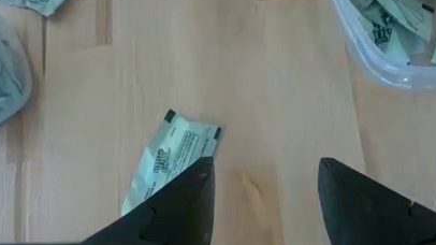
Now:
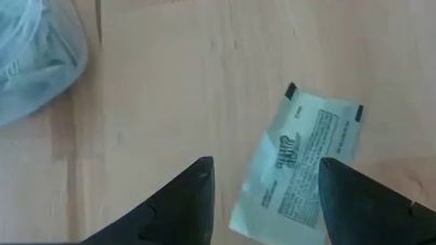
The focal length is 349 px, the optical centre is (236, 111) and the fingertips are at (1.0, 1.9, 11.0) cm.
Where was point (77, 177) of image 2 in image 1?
[23, 175]
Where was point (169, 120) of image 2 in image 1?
[87, 136]
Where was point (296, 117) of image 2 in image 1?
[171, 136]
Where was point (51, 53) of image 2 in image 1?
[2, 87]
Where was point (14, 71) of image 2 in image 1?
out of view
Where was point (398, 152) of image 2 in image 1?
[244, 162]
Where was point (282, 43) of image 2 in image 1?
[170, 79]
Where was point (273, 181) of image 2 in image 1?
[153, 182]
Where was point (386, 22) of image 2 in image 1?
[246, 63]
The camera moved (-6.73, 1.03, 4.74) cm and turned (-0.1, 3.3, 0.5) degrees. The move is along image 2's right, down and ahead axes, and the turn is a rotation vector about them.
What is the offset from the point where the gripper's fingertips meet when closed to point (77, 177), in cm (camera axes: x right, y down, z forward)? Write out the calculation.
Same point in image 1: (23, 175)
Lens distortion: small
Corrected for the turn = (23, 175) rotated by (0.1, -3.3, -0.5) degrees = (-5, 179)
Parallax in x = -5 - 77 = -82 px
Pixels from centre = -5 - 236 = -241 px
Depth = (focal length × move right - pixels from centre × move ahead) / parallax = (349 × (-6.73) - (-241) × 4.74) / (-82) = (-2348.77 - (-1142.34)) / (-82) = -1206.43 / (-82) = 14.7 cm
Right of the camera = (x - centre x) × depth / focal length = (77 - 236) × 14.7 / 349 = -6.7 cm
Down from the camera = (y - centre y) × depth / focal length = (177 - 111) × 14.7 / 349 = 2.8 cm
From the fingertips = (right, down, depth) - fingertips = (-6.7, 2.8, 14.7) - (1.0, 1.9, 11.0) = (-7.7, 0.9, 3.7) cm
Between the fingers? no
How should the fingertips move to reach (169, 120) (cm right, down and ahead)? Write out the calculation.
Same point in image 1: (87, 136)
Lens distortion: small
Corrected for the turn = (87, 136) rotated by (0.1, -3.3, -0.5) degrees = (63, 137)
Parallax in x = 63 - 169 = -106 px
Pixels from centre = 63 - 236 = -173 px
Depth = (focal length × move right - pixels from centre × move ahead) / parallax = (349 × (-6.73) - (-173) × 4.74) / (-106) = (-2348.77 - (-820.02)) / (-106) = -1528.75 / (-106) = 14.4 cm
Right of the camera = (x - centre x) × depth / focal length = (169 - 236) × 14.4 / 349 = -2.8 cm
Down from the camera = (y - centre y) × depth / focal length = (120 - 111) × 14.4 / 349 = 0.4 cm
From the fingertips = (right, down, depth) - fingertips = (-2.8, 0.4, 14.4) - (1.0, 1.9, 11.0) = (-3.8, -1.5, 3.4) cm
Between the fingers? no
